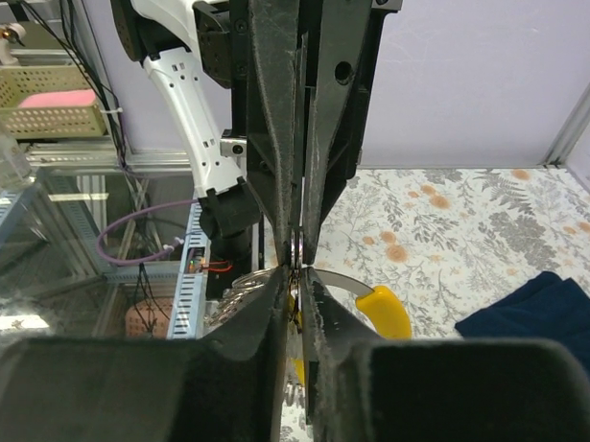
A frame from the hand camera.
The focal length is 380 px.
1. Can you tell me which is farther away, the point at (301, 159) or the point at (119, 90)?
the point at (119, 90)
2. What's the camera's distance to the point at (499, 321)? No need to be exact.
53 cm
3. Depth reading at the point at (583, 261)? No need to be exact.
66 cm
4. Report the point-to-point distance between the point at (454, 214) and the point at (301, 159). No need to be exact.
66 cm
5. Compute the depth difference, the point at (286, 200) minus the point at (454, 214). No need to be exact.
-59 cm
